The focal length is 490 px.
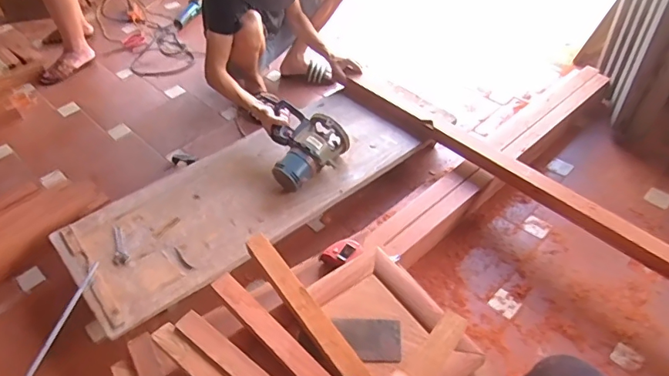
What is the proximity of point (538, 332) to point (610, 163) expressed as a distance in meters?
0.762

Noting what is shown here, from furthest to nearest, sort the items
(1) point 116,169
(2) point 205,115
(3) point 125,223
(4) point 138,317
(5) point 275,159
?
1. (2) point 205,115
2. (1) point 116,169
3. (5) point 275,159
4. (3) point 125,223
5. (4) point 138,317

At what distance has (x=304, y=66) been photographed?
2.156m

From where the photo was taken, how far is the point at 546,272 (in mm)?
1417

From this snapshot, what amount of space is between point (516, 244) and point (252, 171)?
33.56 inches

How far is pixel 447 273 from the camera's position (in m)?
1.441

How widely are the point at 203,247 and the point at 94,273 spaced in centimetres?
28.6

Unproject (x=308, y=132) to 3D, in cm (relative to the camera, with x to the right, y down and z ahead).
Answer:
(-8.1, -17.2, 152.2)

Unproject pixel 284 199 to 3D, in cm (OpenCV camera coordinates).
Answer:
(-15.1, 3.6, 145.6)

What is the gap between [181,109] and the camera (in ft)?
6.738

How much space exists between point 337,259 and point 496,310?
2.291ft

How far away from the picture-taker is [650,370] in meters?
1.227

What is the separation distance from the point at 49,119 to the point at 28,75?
1.101 feet

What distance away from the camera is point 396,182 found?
1.666 metres

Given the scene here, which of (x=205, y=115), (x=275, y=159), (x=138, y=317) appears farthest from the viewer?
(x=205, y=115)

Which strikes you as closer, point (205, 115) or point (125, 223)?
point (125, 223)

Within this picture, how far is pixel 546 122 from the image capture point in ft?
5.715

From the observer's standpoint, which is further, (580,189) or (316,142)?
(580,189)

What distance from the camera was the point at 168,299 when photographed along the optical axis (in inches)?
47.85

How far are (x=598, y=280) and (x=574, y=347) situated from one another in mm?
225

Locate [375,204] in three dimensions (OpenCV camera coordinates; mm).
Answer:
(137, 55, 1617)

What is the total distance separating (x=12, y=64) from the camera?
2307mm

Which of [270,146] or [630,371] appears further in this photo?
[270,146]
